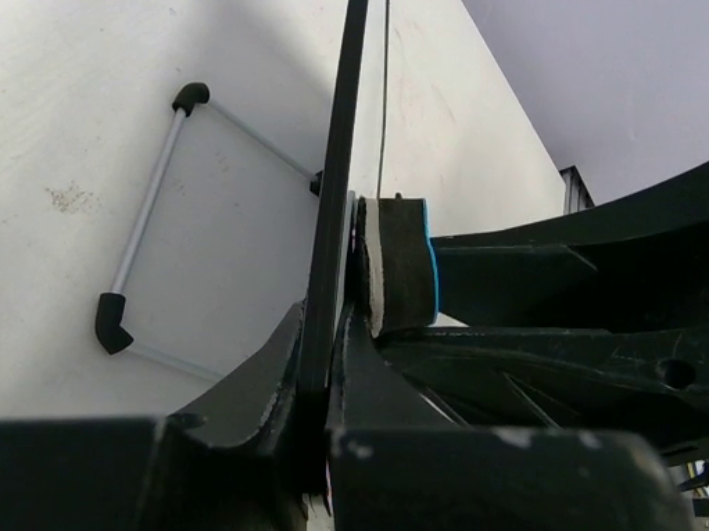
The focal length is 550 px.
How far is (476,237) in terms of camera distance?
0.579 ft

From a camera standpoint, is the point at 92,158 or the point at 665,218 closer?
the point at 665,218

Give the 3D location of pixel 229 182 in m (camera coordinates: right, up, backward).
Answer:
(-0.070, 0.047, -0.304)

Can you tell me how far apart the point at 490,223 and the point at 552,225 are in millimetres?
398

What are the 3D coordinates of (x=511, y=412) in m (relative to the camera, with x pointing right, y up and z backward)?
(0.048, -0.045, -0.170)

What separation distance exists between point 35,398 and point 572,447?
21.6cm

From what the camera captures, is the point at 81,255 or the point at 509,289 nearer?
the point at 509,289

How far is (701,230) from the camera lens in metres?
0.167

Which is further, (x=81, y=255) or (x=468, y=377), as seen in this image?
(x=81, y=255)

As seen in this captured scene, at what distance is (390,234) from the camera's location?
15.5 centimetres

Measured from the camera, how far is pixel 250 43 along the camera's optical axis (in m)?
0.349

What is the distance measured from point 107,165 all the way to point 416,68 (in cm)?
36.5

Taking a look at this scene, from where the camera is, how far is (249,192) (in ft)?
1.031

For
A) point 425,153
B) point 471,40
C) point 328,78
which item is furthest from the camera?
point 471,40

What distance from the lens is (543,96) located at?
80.0cm

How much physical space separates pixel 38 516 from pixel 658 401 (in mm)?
163

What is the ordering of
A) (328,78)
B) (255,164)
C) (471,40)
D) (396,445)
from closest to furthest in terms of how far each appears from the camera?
(396,445)
(255,164)
(328,78)
(471,40)

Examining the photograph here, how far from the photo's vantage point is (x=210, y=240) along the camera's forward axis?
0.284 metres

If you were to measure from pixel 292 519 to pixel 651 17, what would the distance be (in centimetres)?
81.0

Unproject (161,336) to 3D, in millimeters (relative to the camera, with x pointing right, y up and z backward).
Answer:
(-88, -32, -248)

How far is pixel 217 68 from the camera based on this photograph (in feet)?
1.050

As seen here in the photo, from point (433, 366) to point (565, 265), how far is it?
0.055 meters

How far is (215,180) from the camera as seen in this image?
0.297 m
